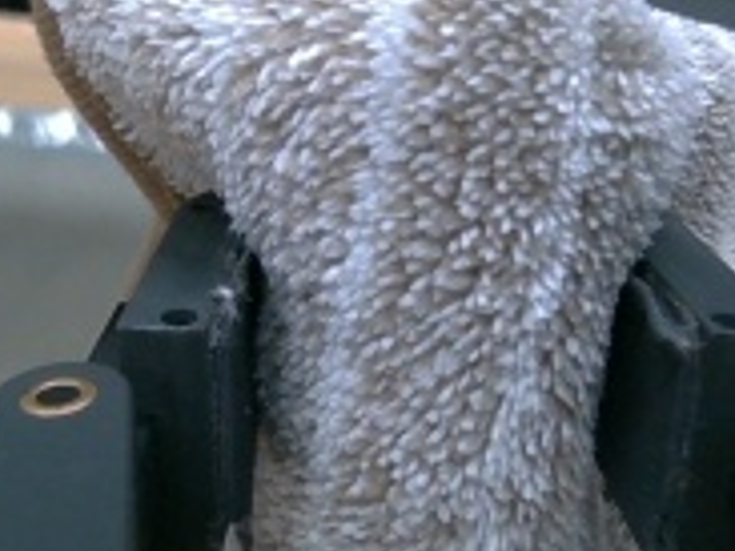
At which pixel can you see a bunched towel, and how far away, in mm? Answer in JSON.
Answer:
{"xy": [439, 243], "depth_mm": 82}

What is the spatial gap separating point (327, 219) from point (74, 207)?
298 mm

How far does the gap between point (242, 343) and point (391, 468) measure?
0.019 metres

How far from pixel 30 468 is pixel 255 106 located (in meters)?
0.040

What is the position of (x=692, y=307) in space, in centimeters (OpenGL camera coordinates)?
(3.0, -0.3, -8.0)

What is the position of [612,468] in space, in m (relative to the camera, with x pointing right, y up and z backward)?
(0.025, -0.020, -0.092)

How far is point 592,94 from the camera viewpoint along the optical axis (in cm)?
8.4

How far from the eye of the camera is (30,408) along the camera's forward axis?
2.76 inches

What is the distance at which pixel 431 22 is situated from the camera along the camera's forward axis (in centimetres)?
8.1

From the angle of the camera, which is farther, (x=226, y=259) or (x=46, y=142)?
(x=46, y=142)

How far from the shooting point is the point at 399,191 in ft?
0.269

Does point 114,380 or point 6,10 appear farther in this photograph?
point 6,10

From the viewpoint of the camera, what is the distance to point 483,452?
8.4 cm

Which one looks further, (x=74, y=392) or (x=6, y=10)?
(x=6, y=10)

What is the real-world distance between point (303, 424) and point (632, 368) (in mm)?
33

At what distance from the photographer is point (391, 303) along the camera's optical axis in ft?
0.272

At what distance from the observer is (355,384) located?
3.31 inches

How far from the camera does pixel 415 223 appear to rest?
0.269 feet
